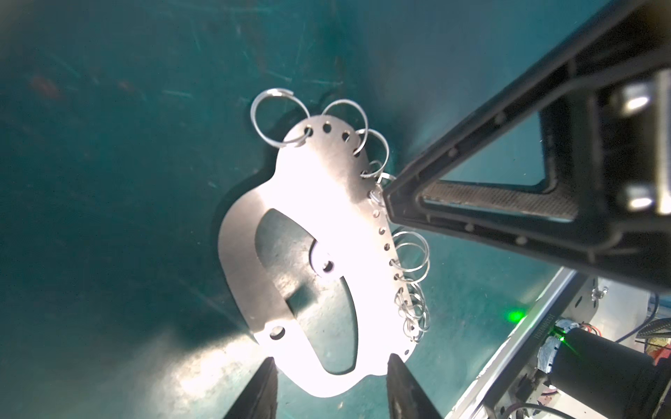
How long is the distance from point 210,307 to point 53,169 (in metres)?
0.066

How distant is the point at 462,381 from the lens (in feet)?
0.662

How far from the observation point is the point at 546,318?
0.241m

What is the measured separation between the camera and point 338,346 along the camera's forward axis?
0.443 ft

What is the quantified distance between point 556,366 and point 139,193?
34.8cm

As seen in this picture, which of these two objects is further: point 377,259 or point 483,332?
point 483,332

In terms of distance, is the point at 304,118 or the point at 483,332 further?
the point at 483,332

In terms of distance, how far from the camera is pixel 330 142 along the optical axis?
11.0 cm

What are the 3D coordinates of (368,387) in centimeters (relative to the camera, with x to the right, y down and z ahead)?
(2.4, 9.2, 15.0)

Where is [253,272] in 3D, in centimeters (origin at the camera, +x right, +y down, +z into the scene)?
(-3.5, 1.6, 10.7)

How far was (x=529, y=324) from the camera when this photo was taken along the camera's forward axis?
0.765ft

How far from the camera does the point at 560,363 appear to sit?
22.6 cm

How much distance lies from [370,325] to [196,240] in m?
0.103

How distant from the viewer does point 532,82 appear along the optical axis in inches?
2.43

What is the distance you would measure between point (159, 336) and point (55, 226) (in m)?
0.050

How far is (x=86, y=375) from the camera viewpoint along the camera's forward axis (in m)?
0.086

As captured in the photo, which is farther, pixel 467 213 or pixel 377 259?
pixel 377 259

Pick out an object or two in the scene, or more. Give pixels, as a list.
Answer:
- small silver split rings [413,308]
